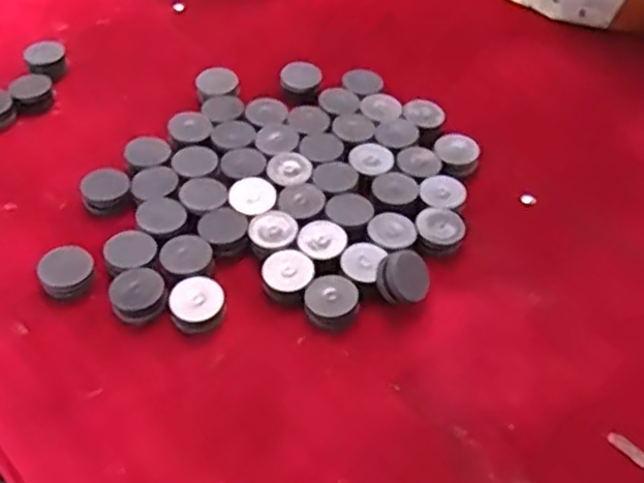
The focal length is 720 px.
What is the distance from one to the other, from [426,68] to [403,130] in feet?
0.461

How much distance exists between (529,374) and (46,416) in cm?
28.3

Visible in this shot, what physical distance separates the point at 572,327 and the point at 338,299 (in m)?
0.152

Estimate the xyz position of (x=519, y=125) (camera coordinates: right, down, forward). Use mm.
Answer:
(171, -100, 627)

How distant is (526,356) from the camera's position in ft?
1.474

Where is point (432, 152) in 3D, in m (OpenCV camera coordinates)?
(0.084, -0.067, 0.547)

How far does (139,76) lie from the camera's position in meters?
0.617

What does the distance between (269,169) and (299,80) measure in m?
0.108

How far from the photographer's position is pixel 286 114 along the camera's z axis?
574mm

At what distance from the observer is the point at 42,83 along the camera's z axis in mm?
591

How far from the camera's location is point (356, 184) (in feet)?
1.722

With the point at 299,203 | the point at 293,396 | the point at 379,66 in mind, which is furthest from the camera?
the point at 379,66

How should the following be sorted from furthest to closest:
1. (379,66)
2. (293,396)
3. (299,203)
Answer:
1. (379,66)
2. (299,203)
3. (293,396)

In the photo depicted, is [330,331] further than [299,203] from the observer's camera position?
No

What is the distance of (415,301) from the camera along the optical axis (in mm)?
461

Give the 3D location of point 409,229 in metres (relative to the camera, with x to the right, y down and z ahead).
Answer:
(0.060, -0.009, 0.496)

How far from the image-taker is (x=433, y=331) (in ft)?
1.489

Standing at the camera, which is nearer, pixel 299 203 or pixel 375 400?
pixel 375 400

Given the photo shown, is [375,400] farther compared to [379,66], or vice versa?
[379,66]

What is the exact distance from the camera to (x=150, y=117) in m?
0.600

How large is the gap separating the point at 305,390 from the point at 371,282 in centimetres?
8.3

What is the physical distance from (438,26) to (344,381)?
41.4 cm

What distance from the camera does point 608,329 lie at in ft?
1.534
